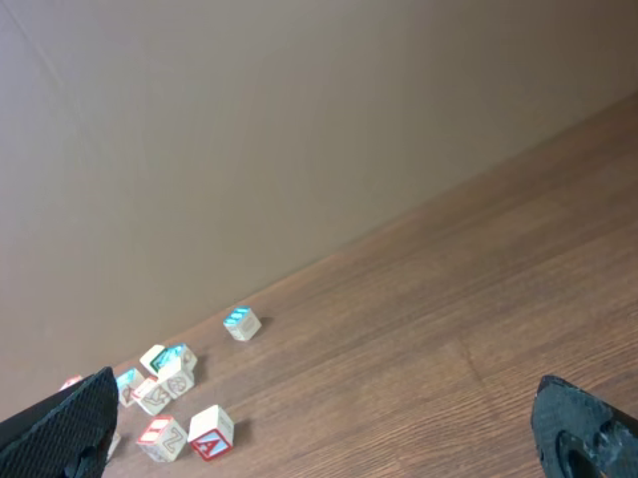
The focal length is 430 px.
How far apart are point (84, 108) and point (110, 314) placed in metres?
0.303

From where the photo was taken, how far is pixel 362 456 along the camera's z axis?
0.312 meters

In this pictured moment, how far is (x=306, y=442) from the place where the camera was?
350 mm

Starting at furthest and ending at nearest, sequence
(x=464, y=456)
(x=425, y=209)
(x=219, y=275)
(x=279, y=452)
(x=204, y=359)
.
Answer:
(x=219, y=275) > (x=425, y=209) > (x=204, y=359) > (x=279, y=452) > (x=464, y=456)

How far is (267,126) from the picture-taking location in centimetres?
57.1

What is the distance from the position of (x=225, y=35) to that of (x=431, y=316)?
0.410 meters

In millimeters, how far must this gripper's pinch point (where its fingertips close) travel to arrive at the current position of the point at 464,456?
227

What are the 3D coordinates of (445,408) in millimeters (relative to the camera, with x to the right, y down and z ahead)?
(92, 123, 310)

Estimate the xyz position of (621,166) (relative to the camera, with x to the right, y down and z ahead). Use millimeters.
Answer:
(328, -79, 458)

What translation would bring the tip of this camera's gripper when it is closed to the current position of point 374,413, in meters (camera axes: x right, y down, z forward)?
(0.043, 0.104, 0.246)

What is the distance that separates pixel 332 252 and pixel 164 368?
0.904 feet

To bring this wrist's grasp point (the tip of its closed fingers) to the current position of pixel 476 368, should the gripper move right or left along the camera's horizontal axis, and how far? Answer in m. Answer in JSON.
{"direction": "right", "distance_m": 0.119}

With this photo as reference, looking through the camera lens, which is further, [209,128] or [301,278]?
[301,278]

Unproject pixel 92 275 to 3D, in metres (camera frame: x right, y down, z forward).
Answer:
(-0.331, 0.053, 0.633)

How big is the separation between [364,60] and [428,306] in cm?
32.4

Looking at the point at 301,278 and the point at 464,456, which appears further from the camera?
the point at 301,278

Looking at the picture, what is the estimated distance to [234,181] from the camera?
596 mm

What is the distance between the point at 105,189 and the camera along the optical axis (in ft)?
1.927

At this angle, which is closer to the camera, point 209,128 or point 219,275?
point 209,128

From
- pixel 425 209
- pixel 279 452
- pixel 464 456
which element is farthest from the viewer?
pixel 425 209

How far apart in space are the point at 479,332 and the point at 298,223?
33.0 centimetres

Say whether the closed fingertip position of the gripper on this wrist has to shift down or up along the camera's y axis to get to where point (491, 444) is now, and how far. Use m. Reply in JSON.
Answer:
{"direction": "down", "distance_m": 0.096}

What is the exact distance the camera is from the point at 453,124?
1.926 feet

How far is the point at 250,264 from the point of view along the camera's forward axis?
64.5 cm

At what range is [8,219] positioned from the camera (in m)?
0.593

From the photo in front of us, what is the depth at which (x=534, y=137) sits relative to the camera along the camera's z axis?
604mm

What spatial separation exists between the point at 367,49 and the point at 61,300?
1.853 ft
